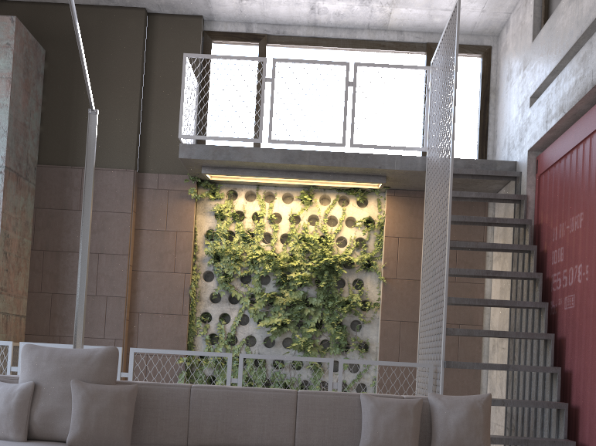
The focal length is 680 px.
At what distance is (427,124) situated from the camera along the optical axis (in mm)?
7578

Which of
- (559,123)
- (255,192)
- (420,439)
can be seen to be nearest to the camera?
(420,439)

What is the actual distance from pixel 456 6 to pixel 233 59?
2.52 m

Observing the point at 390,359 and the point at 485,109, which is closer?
the point at 390,359

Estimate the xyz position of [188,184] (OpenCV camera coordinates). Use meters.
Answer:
(-1.32, -0.44, 8.39)

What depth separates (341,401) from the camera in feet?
12.5

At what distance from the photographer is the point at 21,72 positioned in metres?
7.96

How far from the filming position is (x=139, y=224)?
27.2ft

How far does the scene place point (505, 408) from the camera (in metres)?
6.94

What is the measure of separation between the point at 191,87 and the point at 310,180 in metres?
1.73

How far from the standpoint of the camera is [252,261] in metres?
8.36

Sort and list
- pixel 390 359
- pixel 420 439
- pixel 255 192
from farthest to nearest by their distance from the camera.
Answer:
pixel 255 192
pixel 390 359
pixel 420 439

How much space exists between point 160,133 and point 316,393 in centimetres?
543

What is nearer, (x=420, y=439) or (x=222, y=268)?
(x=420, y=439)

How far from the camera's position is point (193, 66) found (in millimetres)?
8696

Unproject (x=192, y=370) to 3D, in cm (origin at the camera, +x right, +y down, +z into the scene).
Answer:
(-129, 178, 806)

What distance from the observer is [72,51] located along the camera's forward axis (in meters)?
8.64

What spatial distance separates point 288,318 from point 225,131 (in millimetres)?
2450

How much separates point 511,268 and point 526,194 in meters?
0.80

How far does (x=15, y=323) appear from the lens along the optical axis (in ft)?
25.2

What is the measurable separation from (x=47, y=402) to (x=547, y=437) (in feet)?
13.7

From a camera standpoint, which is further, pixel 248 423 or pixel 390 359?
pixel 390 359

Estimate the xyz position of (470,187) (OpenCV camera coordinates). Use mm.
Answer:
(2008, -399, 8024)
